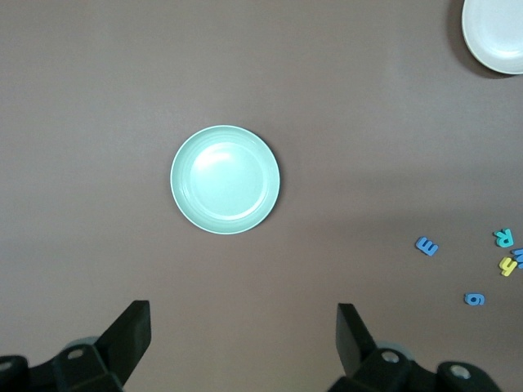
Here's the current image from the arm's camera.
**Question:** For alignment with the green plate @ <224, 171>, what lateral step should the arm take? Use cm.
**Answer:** left: 6.5 centimetres

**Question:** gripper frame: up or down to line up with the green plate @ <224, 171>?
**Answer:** up

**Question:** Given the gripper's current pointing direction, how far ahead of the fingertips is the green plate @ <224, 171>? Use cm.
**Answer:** 43.7 centimetres

